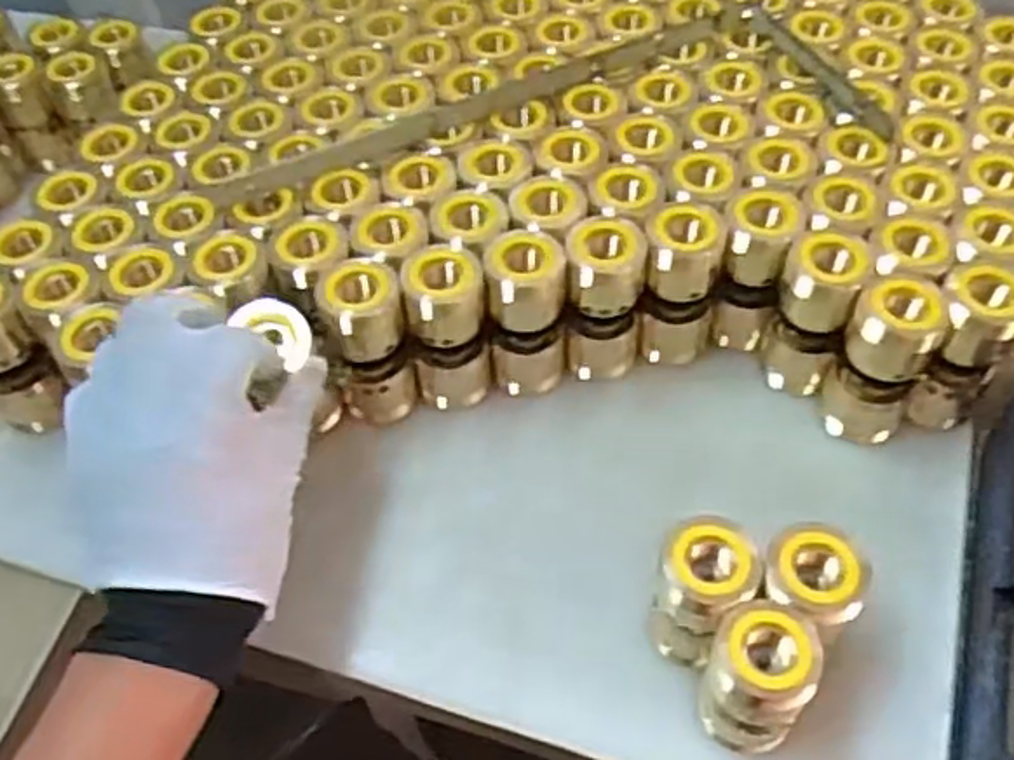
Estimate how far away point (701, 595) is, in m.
0.41
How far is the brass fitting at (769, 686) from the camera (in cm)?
41.0
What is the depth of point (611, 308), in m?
0.51
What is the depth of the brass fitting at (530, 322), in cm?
52.1
